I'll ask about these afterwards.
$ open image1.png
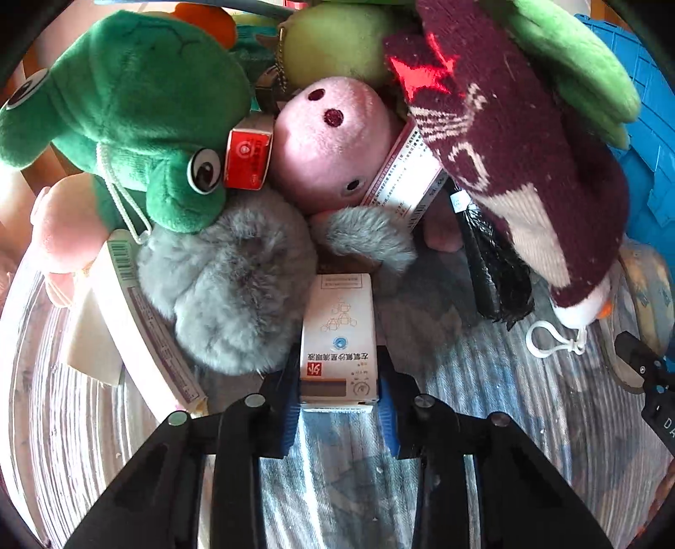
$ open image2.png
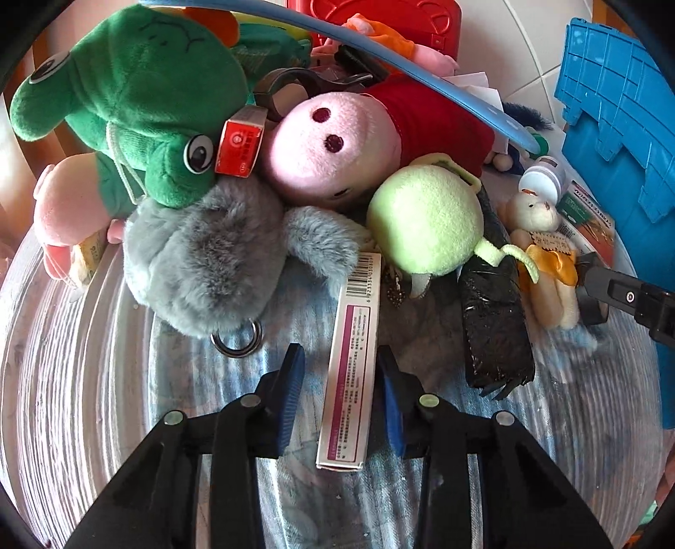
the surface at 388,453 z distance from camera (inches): 3.8
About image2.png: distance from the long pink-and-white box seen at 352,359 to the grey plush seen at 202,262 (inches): 2.8
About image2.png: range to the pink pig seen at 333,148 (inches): 3.6
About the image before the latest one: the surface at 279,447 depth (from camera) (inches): 2.6
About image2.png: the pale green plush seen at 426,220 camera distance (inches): 4.2
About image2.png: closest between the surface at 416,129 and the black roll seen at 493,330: black roll seen at 493,330
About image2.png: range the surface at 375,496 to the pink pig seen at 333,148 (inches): 5.8
